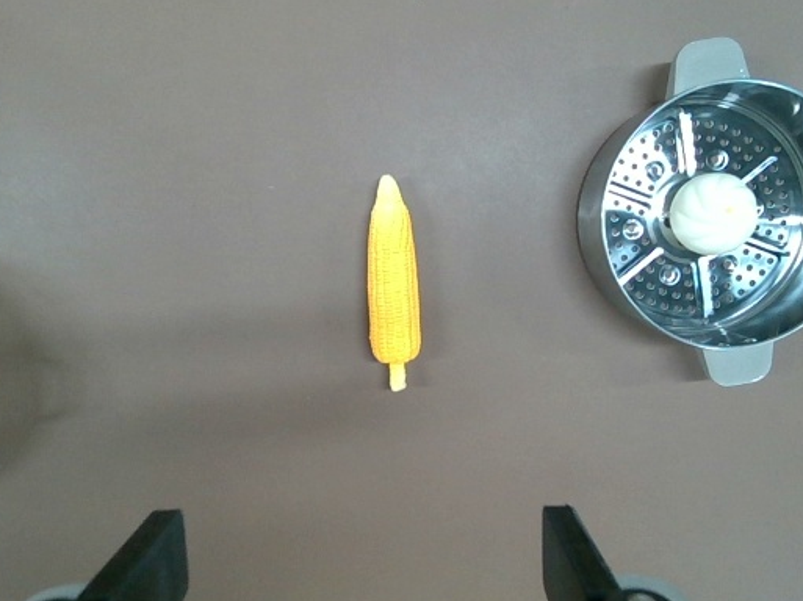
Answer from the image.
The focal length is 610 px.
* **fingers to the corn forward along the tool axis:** 0.415 metres
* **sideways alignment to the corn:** right: 0.003 metres
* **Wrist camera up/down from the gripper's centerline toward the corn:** up
